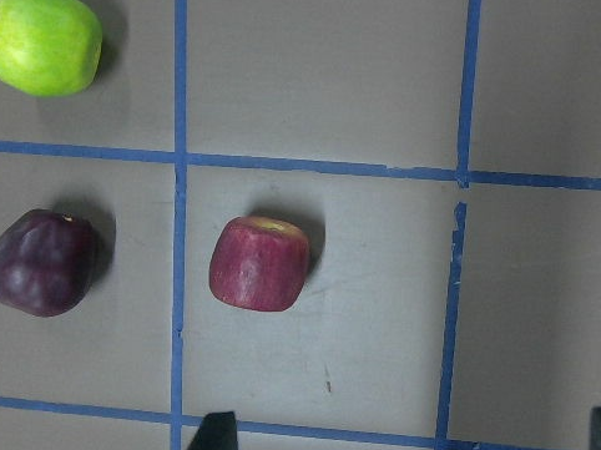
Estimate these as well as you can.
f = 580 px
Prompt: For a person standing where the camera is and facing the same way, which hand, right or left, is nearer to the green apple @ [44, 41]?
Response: left

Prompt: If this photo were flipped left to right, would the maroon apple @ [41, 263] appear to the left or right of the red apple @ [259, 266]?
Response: right

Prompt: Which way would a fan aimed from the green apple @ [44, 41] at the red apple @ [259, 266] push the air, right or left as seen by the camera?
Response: right

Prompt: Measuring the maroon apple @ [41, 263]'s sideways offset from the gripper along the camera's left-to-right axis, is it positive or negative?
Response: negative

